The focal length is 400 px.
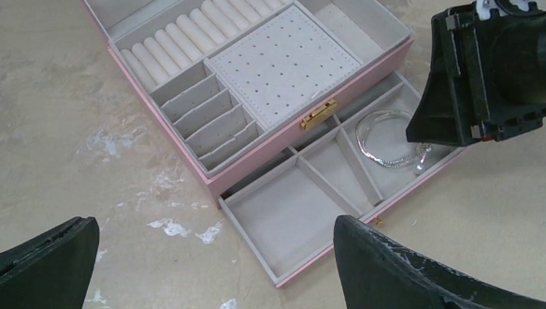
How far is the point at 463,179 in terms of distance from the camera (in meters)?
0.405

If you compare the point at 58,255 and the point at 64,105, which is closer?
the point at 58,255

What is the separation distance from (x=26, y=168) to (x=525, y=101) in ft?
1.474

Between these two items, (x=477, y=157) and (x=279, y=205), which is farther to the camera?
(x=477, y=157)

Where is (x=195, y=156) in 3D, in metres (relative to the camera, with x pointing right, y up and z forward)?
(-0.063, -0.002, 0.323)

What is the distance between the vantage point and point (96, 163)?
0.404 m

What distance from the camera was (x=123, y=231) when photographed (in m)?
0.378

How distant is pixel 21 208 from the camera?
385 millimetres

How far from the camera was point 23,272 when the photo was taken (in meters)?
0.090

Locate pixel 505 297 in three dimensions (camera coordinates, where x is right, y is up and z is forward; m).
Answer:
(0.044, -0.027, 0.080)

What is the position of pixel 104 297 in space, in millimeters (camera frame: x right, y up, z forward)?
(-156, -132, 355)

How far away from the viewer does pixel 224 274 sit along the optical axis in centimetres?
36.6

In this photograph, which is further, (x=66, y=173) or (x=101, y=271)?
(x=66, y=173)

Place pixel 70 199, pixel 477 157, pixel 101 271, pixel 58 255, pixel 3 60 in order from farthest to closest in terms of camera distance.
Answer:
pixel 3 60 > pixel 477 157 > pixel 70 199 > pixel 101 271 > pixel 58 255

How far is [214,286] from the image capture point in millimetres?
361

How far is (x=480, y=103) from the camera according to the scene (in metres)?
0.291

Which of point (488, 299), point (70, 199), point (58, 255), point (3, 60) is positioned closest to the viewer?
point (488, 299)

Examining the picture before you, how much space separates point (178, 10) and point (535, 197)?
38.5 centimetres

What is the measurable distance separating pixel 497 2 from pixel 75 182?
0.395 metres

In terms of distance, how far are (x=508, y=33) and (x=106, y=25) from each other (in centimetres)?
32.2

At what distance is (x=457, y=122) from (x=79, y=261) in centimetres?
27.9

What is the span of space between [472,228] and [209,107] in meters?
0.266

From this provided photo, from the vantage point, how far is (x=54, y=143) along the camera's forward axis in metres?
0.412
